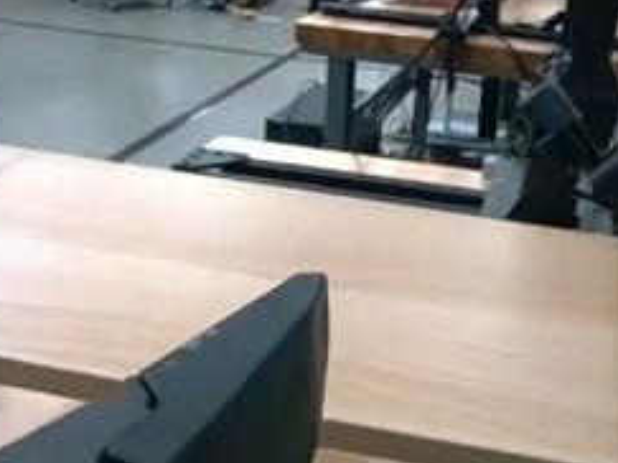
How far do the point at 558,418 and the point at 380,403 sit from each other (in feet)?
0.208

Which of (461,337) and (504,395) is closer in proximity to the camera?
(504,395)

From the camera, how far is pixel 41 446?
68mm

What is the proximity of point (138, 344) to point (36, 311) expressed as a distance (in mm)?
49

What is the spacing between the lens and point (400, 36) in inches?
71.07

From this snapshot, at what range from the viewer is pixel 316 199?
18.40 inches

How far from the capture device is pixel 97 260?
394mm

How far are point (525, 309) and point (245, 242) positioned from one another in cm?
14.0

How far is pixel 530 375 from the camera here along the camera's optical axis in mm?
312

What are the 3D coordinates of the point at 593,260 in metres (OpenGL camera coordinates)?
(0.144, -0.015, -0.402)

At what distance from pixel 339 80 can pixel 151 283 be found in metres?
1.627

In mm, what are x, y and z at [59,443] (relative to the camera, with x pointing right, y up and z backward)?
(-19, -16, -68)

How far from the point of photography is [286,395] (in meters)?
0.088

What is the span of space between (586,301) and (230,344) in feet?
1.021

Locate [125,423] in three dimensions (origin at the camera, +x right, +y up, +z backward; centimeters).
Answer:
(-1.4, -1.5, -7.1)

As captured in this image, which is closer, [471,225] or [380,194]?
[471,225]

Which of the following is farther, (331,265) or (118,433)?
(331,265)

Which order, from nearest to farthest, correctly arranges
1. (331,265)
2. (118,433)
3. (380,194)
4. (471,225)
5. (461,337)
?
1. (118,433)
2. (461,337)
3. (331,265)
4. (471,225)
5. (380,194)

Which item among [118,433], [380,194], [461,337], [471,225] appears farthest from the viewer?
[380,194]

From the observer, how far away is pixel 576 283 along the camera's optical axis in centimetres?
38.1

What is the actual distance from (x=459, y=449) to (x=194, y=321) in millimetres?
125

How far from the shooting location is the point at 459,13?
1.793 meters

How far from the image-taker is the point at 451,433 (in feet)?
0.922
